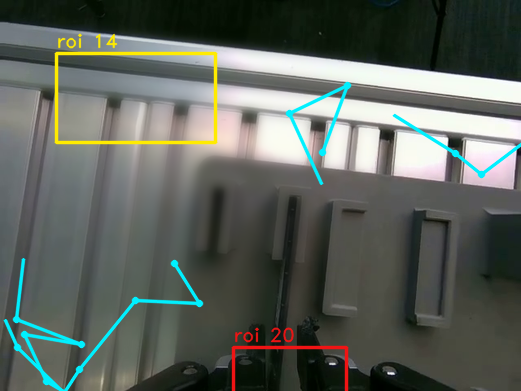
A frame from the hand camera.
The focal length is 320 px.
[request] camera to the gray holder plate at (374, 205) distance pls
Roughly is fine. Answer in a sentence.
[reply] Looking through the camera, the gray holder plate at (374, 205) is about 17 centimetres away.
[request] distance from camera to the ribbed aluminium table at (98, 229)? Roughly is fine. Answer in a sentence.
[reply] The ribbed aluminium table at (98, 229) has a depth from the camera of 18 centimetres.
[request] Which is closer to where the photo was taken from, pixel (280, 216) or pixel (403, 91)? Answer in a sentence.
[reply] Comparing pixel (280, 216) with pixel (403, 91), the nearer to the camera is pixel (280, 216).
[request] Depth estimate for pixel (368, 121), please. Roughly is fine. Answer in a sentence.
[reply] Pixel (368, 121) lies at roughly 18 centimetres from the camera.
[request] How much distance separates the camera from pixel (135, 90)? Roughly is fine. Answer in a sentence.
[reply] Pixel (135, 90) lies at roughly 19 centimetres from the camera.
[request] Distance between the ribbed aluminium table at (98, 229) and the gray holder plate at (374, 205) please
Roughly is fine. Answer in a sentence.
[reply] Between the ribbed aluminium table at (98, 229) and the gray holder plate at (374, 205), the distance is 15 centimetres.
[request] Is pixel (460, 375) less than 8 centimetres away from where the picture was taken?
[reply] no
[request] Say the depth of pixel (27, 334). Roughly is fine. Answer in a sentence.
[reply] From where the picture was taken, pixel (27, 334) is about 18 centimetres away.
